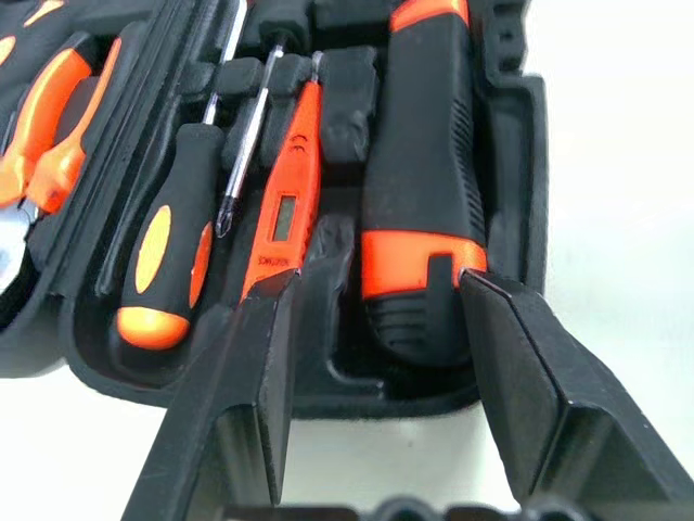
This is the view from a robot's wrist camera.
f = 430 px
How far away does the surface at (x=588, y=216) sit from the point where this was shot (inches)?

5.1

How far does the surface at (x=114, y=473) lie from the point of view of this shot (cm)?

12.1

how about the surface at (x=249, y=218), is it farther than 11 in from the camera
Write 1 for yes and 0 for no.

0

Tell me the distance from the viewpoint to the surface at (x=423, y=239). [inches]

4.4

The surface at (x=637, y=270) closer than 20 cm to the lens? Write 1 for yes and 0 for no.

1

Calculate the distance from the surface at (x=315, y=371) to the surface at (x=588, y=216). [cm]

9.4

